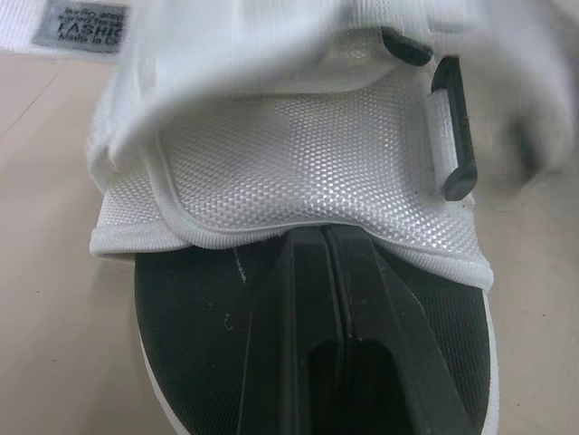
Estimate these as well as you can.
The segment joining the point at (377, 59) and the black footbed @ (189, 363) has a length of 9.0 cm.
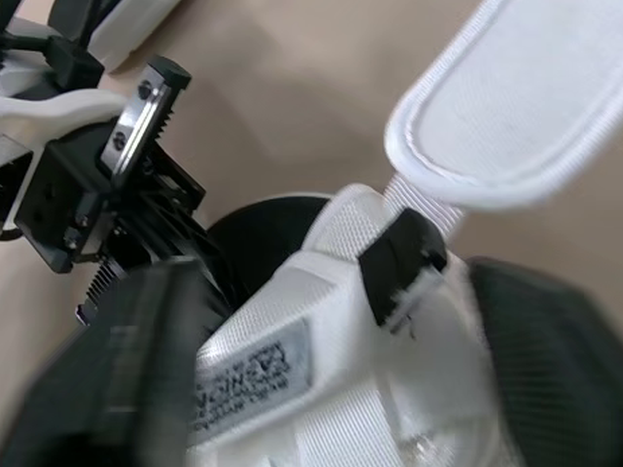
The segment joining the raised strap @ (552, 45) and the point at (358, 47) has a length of 10.4 cm.
